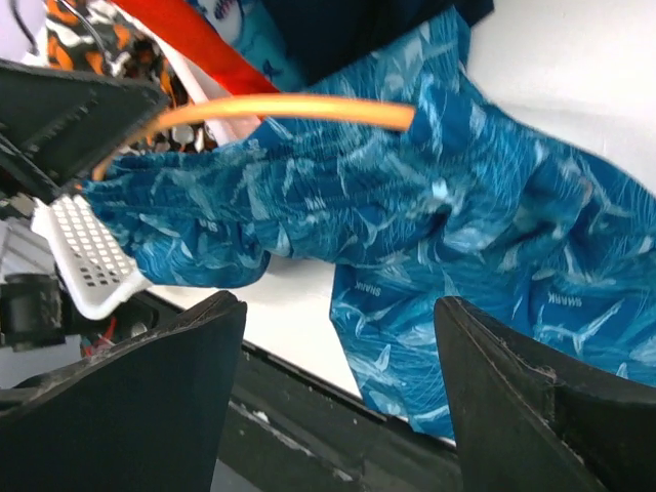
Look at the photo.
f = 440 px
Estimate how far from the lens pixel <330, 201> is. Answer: 28.5 cm
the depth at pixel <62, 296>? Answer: 55.6 cm
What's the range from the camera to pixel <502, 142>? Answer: 20.7 cm
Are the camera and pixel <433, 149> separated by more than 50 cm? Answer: no
